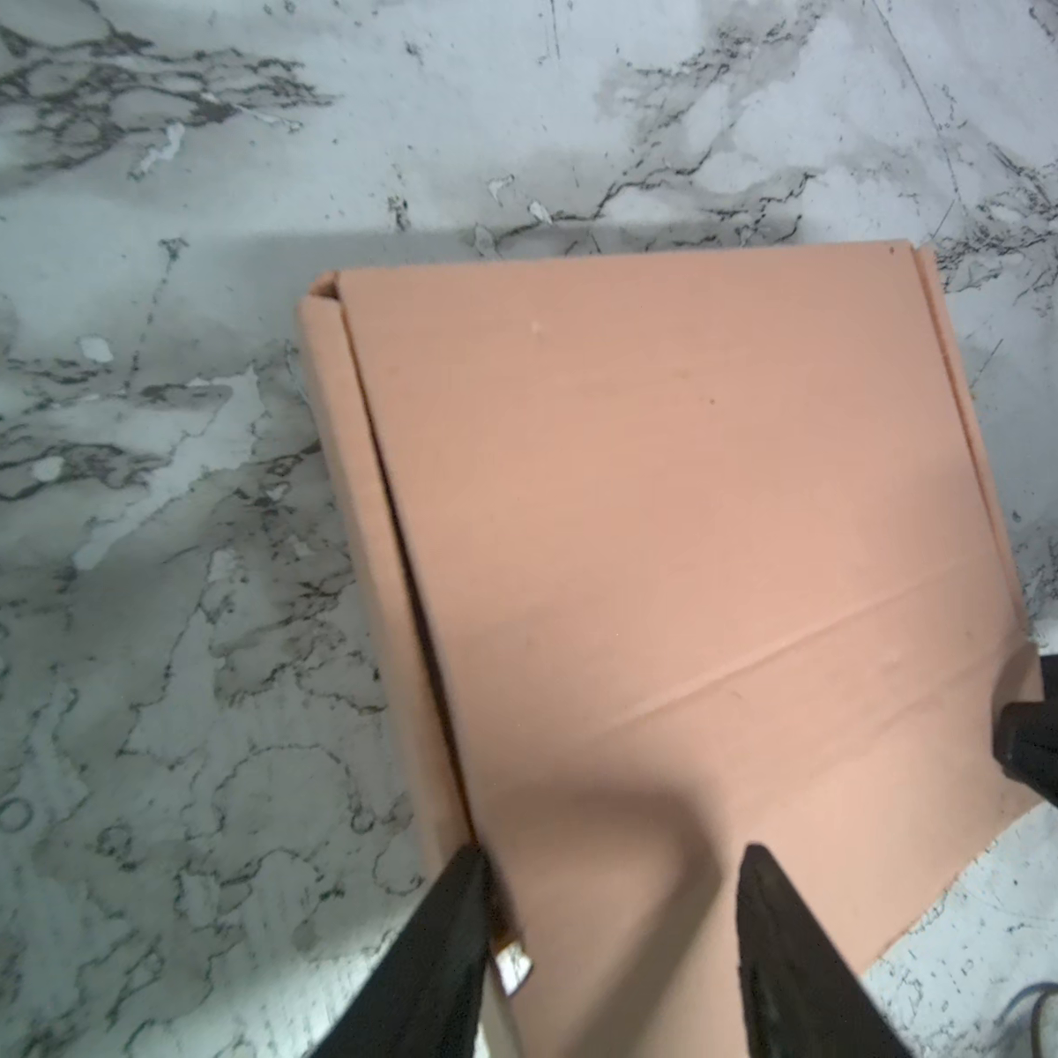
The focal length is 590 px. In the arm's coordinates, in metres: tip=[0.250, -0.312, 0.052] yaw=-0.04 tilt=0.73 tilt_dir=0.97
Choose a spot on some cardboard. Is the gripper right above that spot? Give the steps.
Cardboard: pixel (662, 465)
Going straight down, the gripper lands at: (602, 873)
Gap right in the image ≈ 0.011 m
Gap up in the image ≈ 0.062 m
Image right, in the arm's axes = (cos(yaw), sin(yaw)) = (cos(-0.04), sin(-0.04)) = (0.999, -0.040)
Image up, in the arm's axes = (-sin(yaw), cos(yaw)) = (0.040, 0.999)
Move = gap right × image right + gap up × image up = 0.011 × (0.999, -0.040) + 0.062 × (0.040, 0.999) = (0.013, 0.061) m
Target = tip + move = (0.250, -0.312) + (0.013, 0.061) = (0.263, -0.251) m
Distance to move = √(0.013² + 0.061²) = 0.062 m
Lined up (within 0.02 m)? 0.062 ≥ 0.02, so no
